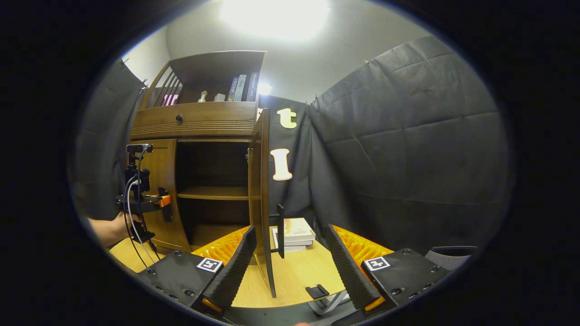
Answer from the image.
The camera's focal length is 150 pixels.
- camera range to the surface at (240, 179): 843 millimeters.
- closer: the surface at (220, 184) or the surface at (331, 106): The surface at (220, 184).
- depth reading for the surface at (314, 158): 1291 millimeters.
- the surface at (293, 238) camera distance: 644 millimeters.
- distance from camera to the surface at (409, 124): 478 millimeters.
- the surface at (407, 131) distance to camera: 498 millimeters.
